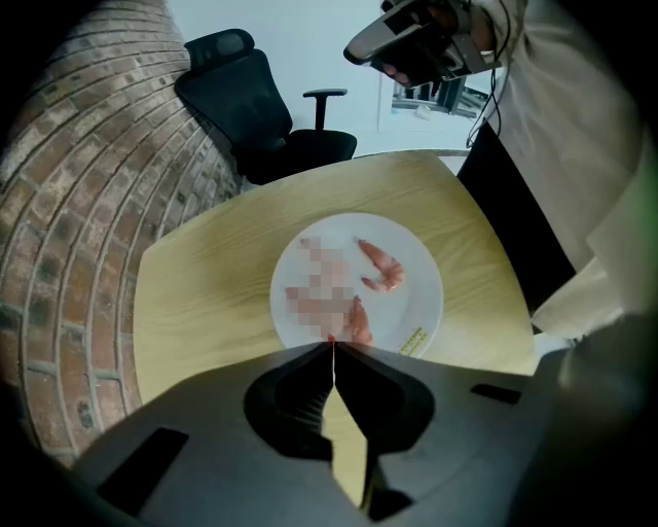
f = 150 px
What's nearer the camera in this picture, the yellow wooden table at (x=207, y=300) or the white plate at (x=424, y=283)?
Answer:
white plate
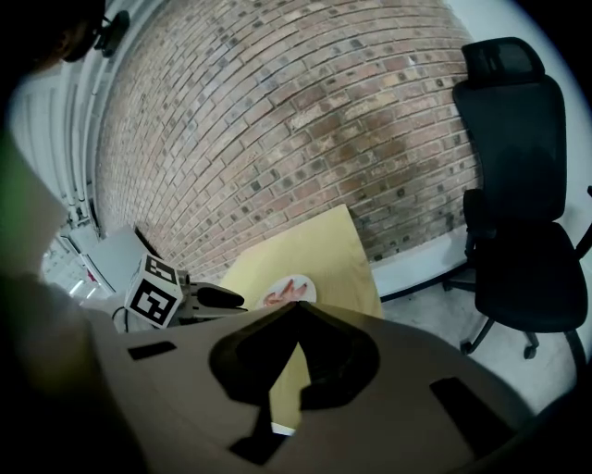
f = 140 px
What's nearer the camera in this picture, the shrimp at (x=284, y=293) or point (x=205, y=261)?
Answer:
shrimp at (x=284, y=293)
